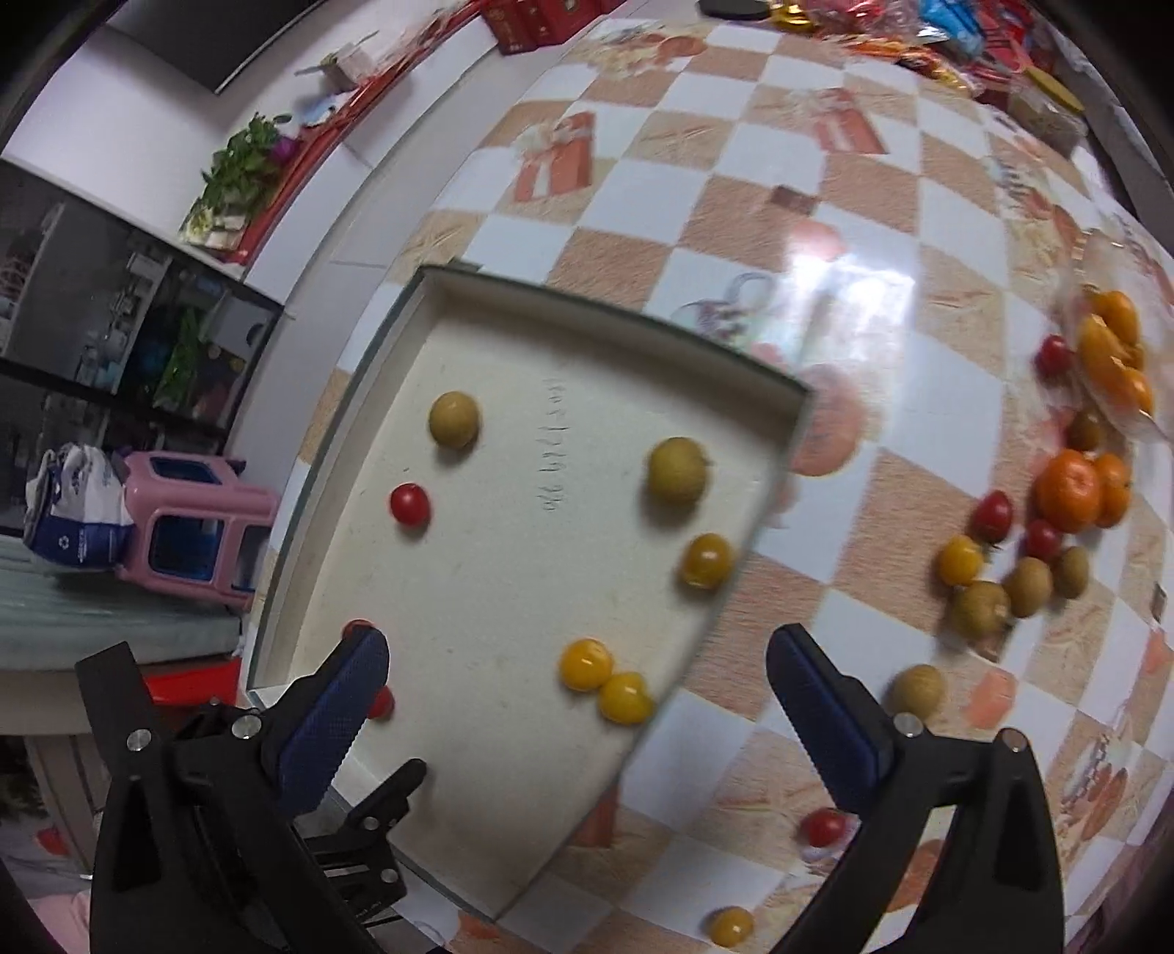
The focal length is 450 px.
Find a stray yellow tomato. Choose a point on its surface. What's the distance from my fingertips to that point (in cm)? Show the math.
Where the fingertips would meet: at (580, 626), depth ≈ 12.9 cm
Stray yellow tomato: at (585, 667), depth ≈ 17.3 cm
Forward = object depth - fingertip depth = 17.3 - 12.9 = 4.4 cm
Right of the fingertips ≈ 0.2 cm
Down from the fingertips ≈ 3.0 cm
Total distance = √(forward² + right² + down²) = √(4.4² + 0.2² + 3.0²) = 5.3 cm
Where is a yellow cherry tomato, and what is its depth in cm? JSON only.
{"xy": [960, 561], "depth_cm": 13.3}
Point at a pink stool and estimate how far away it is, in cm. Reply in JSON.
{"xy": [189, 505], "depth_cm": 83.0}
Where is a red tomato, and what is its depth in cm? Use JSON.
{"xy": [409, 505], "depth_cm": 21.0}
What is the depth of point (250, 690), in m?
0.220
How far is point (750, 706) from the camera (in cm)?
16.9
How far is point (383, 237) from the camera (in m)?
1.116
